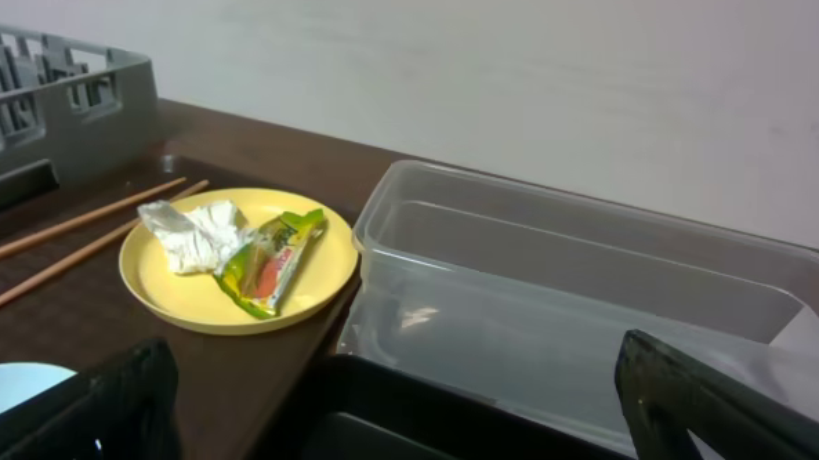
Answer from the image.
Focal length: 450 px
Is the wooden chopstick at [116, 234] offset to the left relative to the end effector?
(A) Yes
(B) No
(A)
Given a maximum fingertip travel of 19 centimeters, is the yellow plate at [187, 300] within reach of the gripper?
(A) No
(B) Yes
(A)
